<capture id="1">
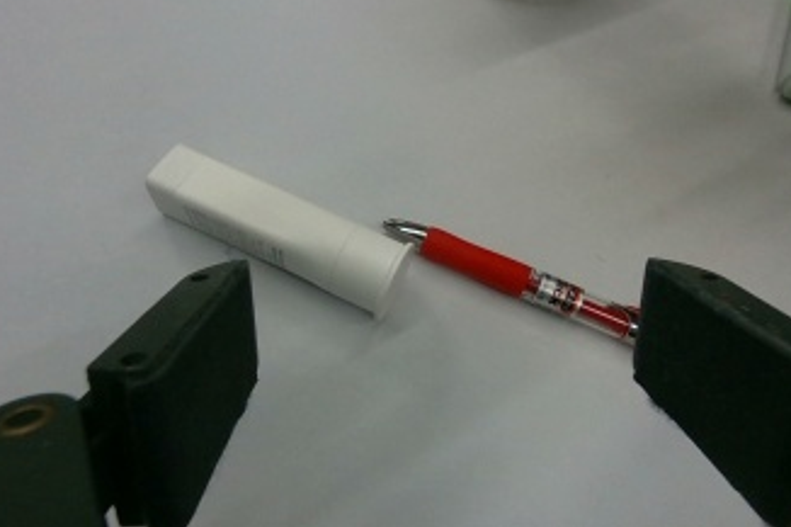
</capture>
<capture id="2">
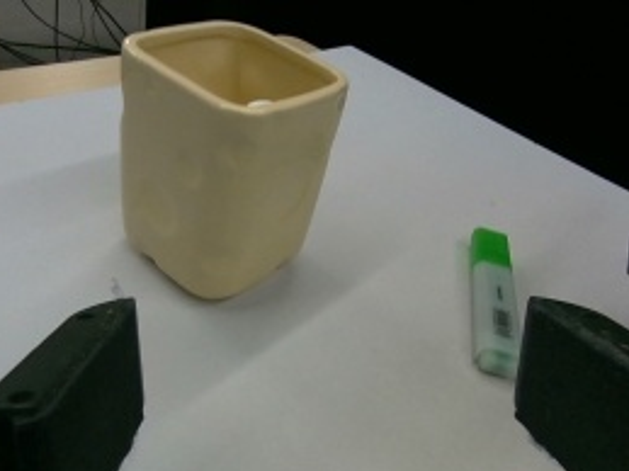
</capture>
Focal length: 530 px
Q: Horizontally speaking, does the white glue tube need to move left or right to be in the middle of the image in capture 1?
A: right
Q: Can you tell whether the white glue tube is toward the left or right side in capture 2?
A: right
